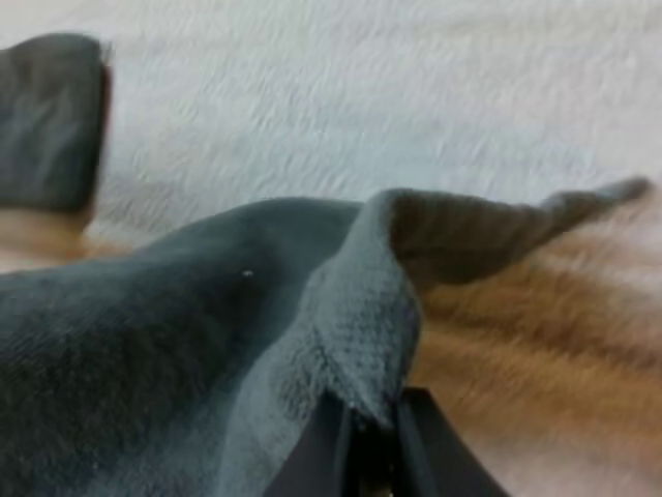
| greater camera distance (the surface at (628, 308), the surface at (155, 115)) | surface at (155, 115) |
| which farther the surface at (641, 253) vs the surface at (314, 199) | surface at (314, 199) |
| depth to the surface at (115, 167) (centimetres) | 48.8 |
| the surface at (239, 178) distance from lens (centimetres) | 43.8 |
| the surface at (314, 199) to the surface at (628, 308) dist (centimetres) | 18.9 |
| the surface at (379, 161) distance from viewpoint (centimetres) | 39.5 |
